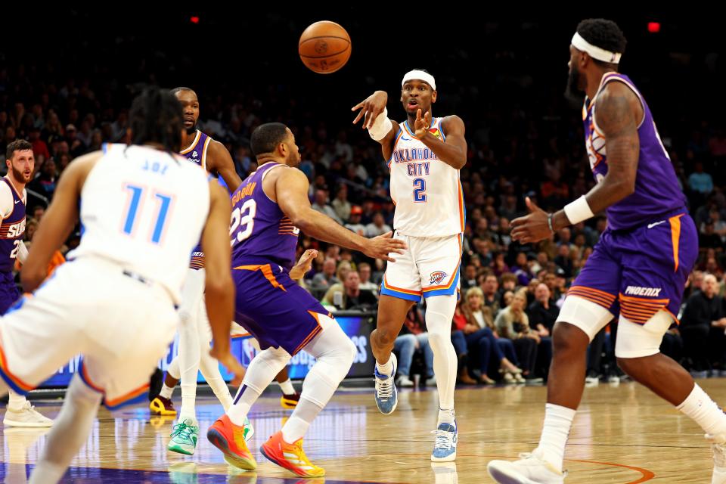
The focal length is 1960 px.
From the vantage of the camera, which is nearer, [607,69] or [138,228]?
[138,228]

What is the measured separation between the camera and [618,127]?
9131 mm

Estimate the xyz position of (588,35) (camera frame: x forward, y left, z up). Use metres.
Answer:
(9.69, -1.12, 1.02)

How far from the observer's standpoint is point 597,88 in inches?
384

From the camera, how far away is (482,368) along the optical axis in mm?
29525

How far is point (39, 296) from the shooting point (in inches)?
264

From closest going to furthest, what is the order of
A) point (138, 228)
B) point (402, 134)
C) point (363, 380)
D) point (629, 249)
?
point (138, 228)
point (629, 249)
point (402, 134)
point (363, 380)

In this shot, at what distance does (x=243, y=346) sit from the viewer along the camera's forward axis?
24.5 m

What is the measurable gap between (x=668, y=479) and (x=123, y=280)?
429cm

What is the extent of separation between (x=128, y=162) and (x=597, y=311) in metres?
3.03

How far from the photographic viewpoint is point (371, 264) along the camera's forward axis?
32458mm

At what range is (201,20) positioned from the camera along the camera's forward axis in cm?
4475

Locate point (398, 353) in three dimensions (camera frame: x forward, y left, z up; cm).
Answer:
(2802, -51, -160)

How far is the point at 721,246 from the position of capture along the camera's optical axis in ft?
131

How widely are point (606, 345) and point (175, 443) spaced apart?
2066cm

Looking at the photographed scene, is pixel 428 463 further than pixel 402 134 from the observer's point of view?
No

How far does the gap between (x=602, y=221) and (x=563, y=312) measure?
99.1ft

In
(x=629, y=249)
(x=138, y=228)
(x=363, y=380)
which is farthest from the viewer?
(x=363, y=380)

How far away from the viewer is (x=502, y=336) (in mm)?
30146

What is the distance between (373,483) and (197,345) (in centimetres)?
416

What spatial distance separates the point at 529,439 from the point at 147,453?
304cm

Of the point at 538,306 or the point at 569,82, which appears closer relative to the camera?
the point at 569,82

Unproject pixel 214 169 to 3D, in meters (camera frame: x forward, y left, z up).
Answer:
(14.73, 1.12, 0.54)
